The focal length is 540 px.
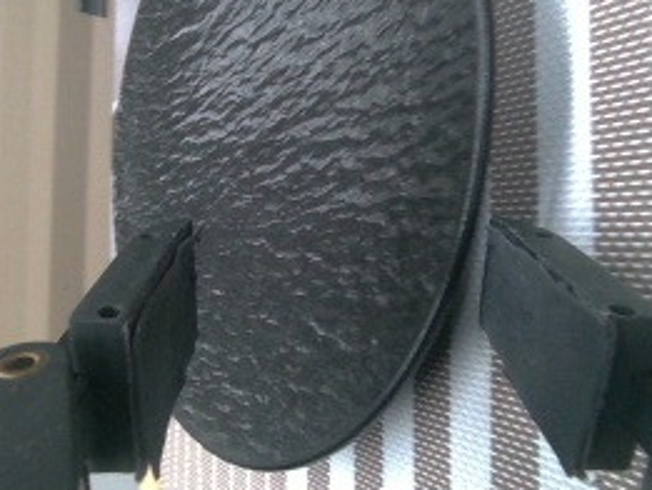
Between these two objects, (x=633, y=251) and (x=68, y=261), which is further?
(x=68, y=261)

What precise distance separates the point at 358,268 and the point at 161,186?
0.13 meters

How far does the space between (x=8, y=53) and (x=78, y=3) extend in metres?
0.20

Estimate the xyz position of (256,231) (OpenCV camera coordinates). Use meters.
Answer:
(-0.024, -0.005, 0.182)

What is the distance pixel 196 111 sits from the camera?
0.22m

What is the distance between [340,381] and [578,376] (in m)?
0.07

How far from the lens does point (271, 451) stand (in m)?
0.15

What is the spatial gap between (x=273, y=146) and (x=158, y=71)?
0.292 feet

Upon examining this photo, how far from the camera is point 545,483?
0.12m

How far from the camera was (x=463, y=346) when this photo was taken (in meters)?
0.13

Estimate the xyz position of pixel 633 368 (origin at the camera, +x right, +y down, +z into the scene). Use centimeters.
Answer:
(3.8, 1.5, 7.0)

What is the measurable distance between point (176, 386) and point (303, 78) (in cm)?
10.7

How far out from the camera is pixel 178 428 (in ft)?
0.84

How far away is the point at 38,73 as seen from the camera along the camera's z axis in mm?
1121

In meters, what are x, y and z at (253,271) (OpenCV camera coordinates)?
(-0.024, 0.009, 0.180)

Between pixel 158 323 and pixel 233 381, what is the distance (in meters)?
0.11

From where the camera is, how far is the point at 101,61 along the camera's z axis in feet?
3.97

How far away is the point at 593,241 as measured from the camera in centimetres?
10.7

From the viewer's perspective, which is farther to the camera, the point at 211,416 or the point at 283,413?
the point at 211,416

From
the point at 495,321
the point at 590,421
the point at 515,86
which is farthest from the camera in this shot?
the point at 515,86

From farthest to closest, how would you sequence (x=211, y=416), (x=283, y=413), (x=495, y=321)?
(x=211, y=416), (x=283, y=413), (x=495, y=321)

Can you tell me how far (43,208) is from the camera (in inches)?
44.56

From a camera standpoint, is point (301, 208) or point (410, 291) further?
point (301, 208)
